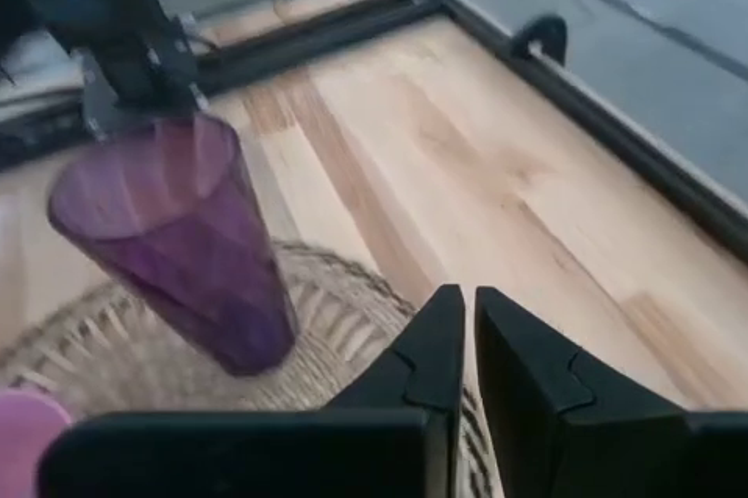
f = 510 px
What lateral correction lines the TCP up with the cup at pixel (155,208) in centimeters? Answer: left by 16.0
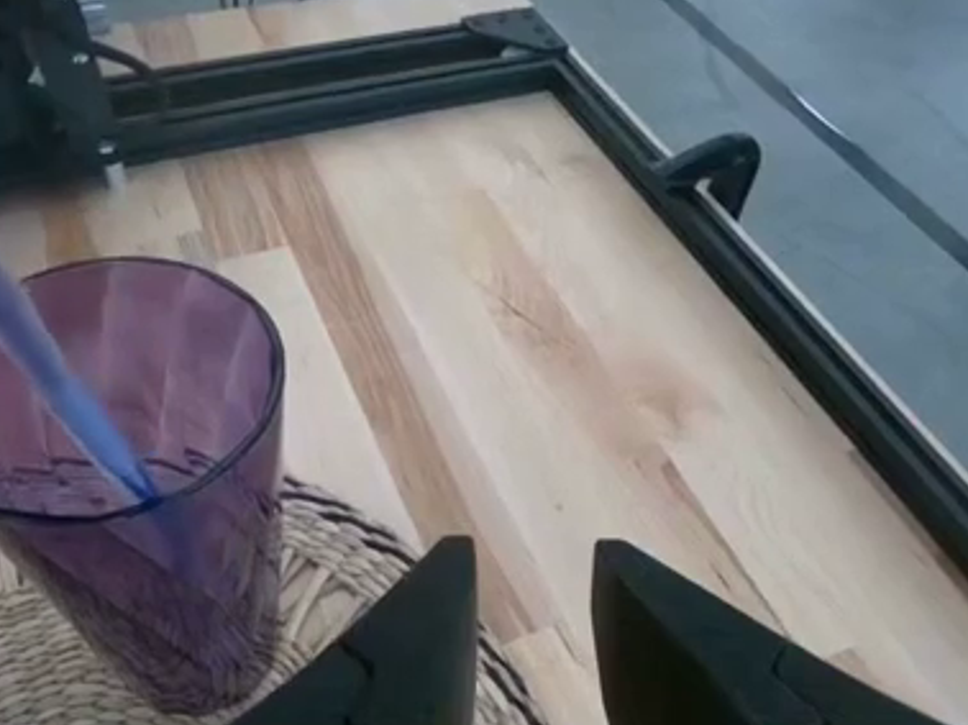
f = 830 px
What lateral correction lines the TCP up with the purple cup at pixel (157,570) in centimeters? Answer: left by 8.5
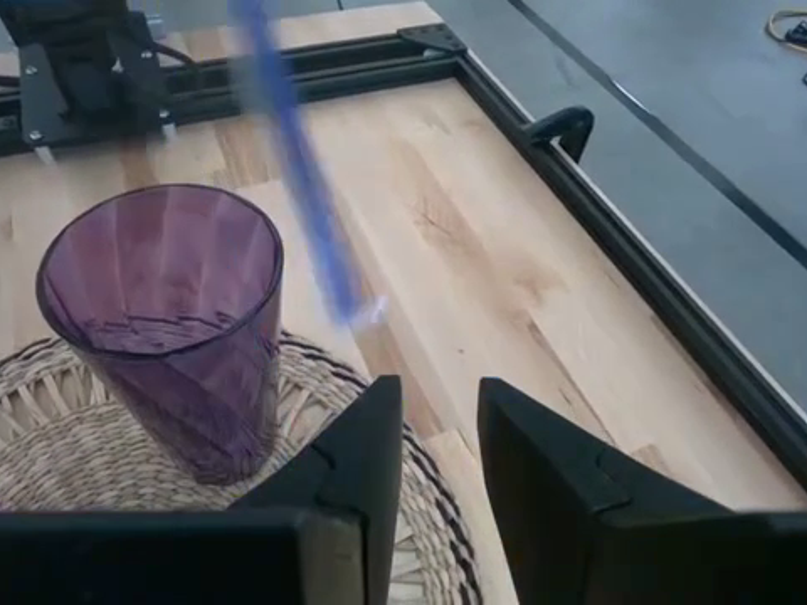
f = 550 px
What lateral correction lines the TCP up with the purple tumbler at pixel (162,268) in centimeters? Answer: left by 11.5
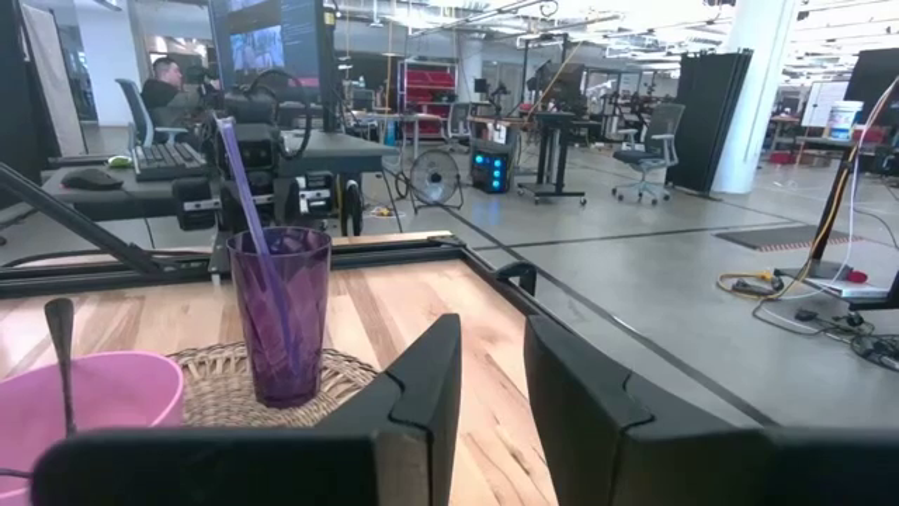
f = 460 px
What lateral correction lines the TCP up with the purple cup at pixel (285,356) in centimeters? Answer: left by 15.7
